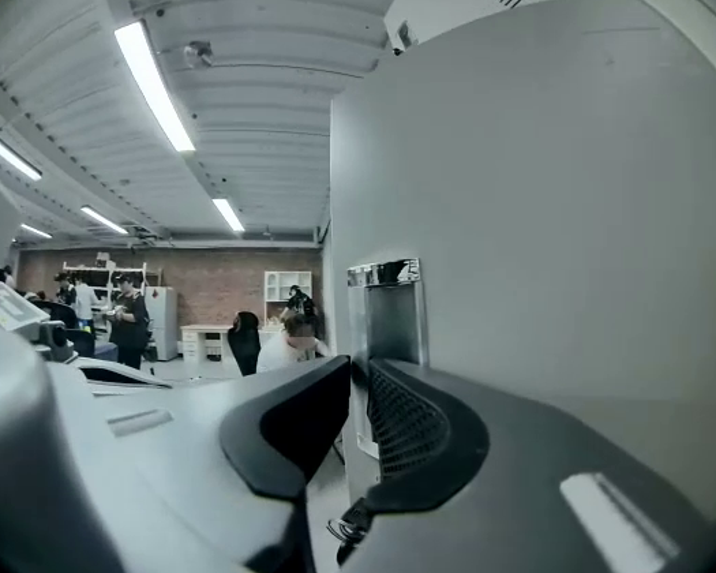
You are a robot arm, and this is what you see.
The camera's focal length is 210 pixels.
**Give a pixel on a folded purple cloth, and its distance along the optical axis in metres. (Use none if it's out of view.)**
none

